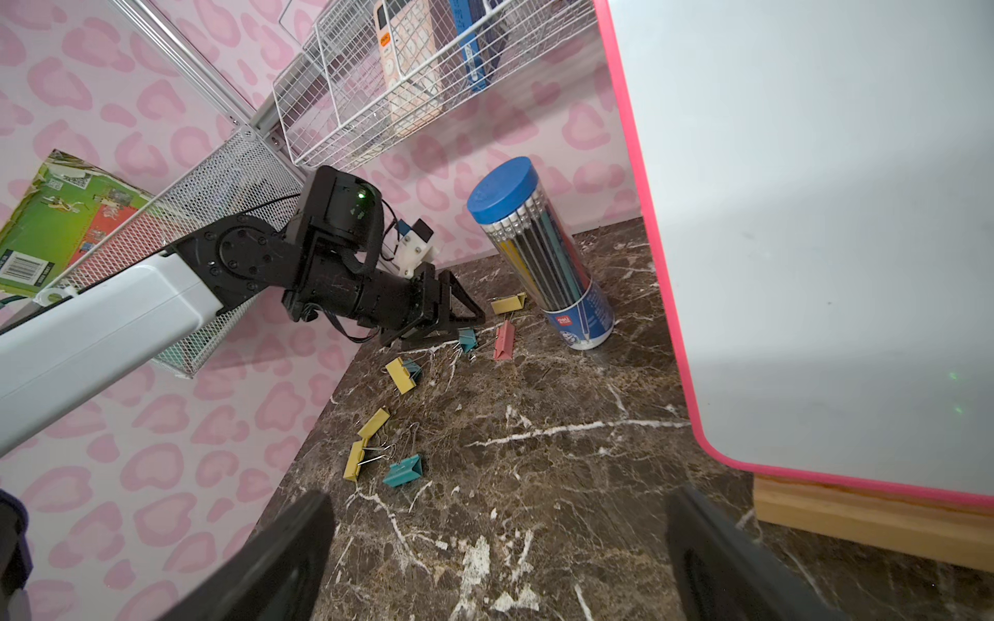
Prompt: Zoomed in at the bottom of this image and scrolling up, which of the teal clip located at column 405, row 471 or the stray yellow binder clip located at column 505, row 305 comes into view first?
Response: The teal clip.

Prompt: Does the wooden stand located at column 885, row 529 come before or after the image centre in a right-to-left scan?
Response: Before.

